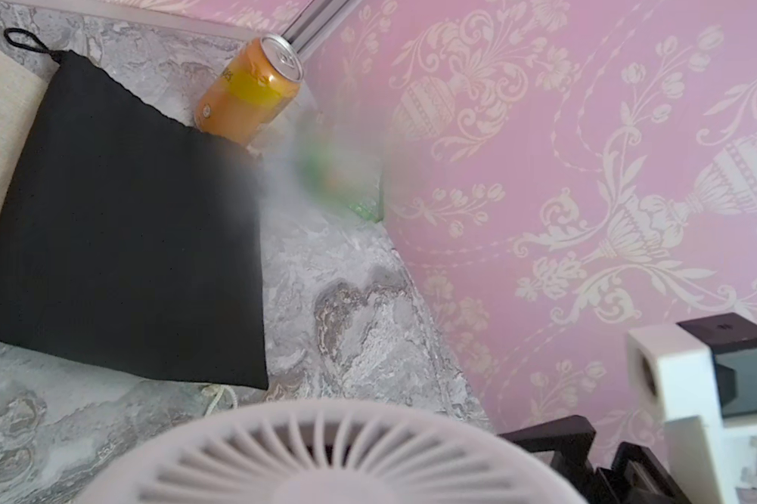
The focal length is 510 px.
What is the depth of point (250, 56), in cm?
47.4
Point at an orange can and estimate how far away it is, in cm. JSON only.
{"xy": [258, 82], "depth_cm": 47.7}
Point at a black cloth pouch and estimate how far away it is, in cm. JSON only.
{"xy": [117, 277], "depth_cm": 37.5}
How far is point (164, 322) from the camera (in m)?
0.384
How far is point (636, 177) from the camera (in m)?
0.618
